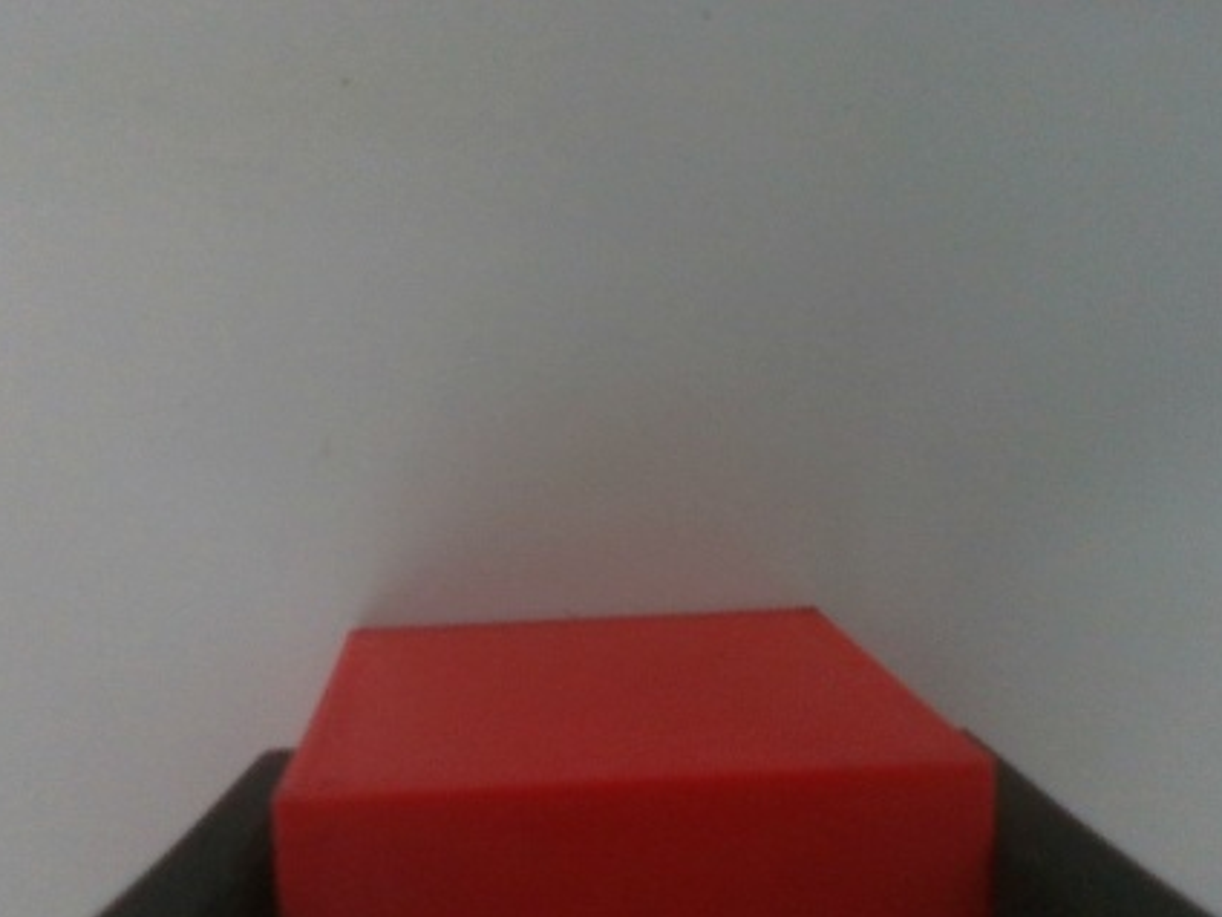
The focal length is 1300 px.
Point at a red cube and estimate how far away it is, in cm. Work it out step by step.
Location: (638, 817)
Opposite edges: (278, 821), (992, 821)
Span in the image = 992 - 278 = 714 px
Actual span: about 5.2 cm
Depth = focal length * actual span / span in the image = 1300 * 5.2 / 714 = 9.5 cm
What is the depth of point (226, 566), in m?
0.138
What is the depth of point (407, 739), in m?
0.102
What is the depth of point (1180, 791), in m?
0.155
